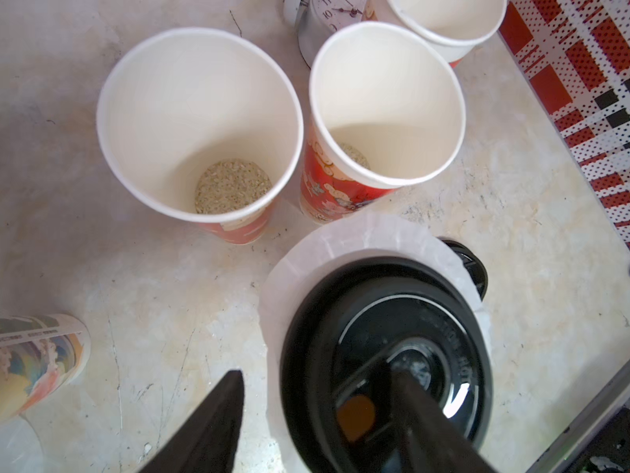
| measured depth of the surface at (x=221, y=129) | 18.8 cm. |
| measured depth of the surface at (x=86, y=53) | 28.2 cm. |
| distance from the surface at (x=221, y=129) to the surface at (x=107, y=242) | 16.9 cm. |
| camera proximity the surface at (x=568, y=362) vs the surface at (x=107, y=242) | The surface at (x=107, y=242). |
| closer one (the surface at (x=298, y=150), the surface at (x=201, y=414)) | The surface at (x=201, y=414). |
